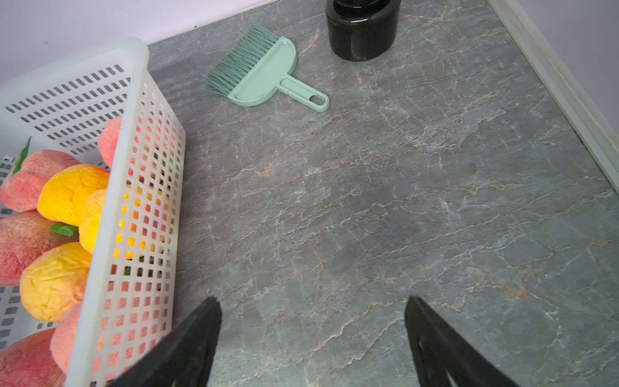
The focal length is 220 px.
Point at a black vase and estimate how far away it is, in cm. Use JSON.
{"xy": [362, 22], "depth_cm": 24.7}
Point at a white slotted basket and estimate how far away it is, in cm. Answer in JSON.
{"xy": [59, 105], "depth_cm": 26.8}
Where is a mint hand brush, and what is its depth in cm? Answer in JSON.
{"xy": [250, 74], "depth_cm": 30.9}
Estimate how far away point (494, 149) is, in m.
0.21
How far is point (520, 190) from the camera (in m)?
0.20
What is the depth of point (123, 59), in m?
0.23
